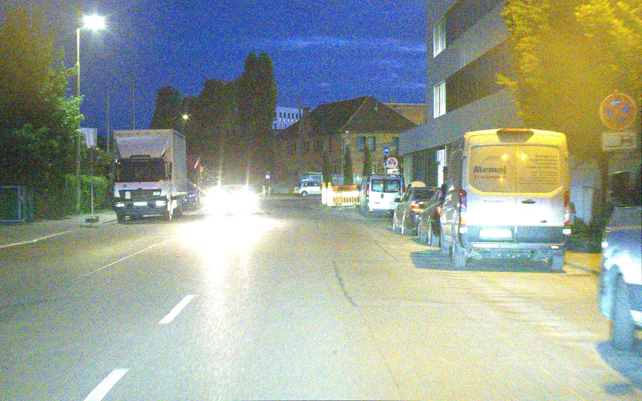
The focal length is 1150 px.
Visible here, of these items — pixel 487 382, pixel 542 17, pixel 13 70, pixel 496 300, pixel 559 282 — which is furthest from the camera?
pixel 13 70

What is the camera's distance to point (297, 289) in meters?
16.1

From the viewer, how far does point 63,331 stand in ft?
38.8

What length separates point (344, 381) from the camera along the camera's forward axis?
341 inches

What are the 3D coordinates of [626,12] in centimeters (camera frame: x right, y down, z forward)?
(609, -363, 2268)

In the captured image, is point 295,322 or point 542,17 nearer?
point 295,322

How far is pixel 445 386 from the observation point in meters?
8.57

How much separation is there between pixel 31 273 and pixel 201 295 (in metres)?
5.40

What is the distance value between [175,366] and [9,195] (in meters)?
37.4

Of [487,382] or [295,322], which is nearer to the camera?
[487,382]

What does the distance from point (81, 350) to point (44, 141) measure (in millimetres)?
37713

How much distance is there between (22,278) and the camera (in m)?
18.3

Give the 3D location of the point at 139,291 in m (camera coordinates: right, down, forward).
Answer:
(-2.44, 1.30, 15.66)

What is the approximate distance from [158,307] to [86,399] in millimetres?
5675

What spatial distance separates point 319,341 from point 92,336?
7.43ft

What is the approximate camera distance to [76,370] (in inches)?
367

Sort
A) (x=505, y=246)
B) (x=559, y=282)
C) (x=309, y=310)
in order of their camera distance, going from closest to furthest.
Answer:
(x=309, y=310), (x=559, y=282), (x=505, y=246)

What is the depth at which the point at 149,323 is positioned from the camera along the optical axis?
12.3 metres

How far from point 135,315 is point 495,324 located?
405 centimetres

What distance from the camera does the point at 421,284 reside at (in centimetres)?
1732

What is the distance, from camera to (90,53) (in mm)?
55247

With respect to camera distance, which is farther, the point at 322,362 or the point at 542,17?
the point at 542,17

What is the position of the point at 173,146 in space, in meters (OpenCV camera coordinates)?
(-6.17, -2.12, 48.54)
